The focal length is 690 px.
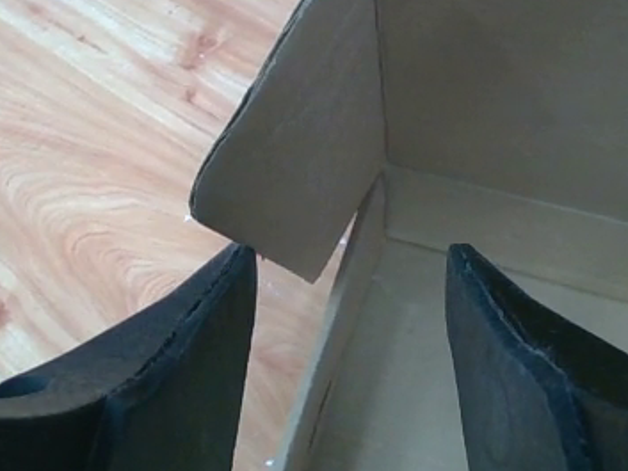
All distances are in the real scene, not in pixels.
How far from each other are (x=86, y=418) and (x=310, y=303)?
0.850 feet

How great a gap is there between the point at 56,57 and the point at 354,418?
0.829 ft

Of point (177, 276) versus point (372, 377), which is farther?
point (177, 276)

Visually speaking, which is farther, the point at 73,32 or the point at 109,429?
the point at 73,32

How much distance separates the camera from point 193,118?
1.192ft

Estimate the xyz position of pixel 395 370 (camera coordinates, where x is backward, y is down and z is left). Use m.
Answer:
(-0.300, 0.057, -0.035)

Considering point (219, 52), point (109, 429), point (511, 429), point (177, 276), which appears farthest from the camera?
point (219, 52)

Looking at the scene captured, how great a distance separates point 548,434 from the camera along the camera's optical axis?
7.2 centimetres

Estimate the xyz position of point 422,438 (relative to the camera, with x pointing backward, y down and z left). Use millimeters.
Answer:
(-290, 83, -45)

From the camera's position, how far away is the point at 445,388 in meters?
0.296

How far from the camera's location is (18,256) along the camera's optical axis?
337 mm

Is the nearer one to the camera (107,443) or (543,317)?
(107,443)

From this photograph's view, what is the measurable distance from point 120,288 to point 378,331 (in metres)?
0.121

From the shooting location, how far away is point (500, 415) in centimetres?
9.6

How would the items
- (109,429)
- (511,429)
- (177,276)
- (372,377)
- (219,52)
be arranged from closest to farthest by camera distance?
(109,429) → (511,429) → (372,377) → (177,276) → (219,52)

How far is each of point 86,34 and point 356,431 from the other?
0.261 m

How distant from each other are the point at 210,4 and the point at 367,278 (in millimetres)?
196

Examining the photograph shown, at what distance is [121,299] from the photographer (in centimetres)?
32.7

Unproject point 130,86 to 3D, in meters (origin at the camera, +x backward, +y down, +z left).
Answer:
(-0.373, -0.081, 0.098)

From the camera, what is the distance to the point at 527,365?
0.274ft

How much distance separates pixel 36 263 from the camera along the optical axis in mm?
336

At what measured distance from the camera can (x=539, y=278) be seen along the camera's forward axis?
0.309 metres

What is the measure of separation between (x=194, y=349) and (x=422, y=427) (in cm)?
21.4
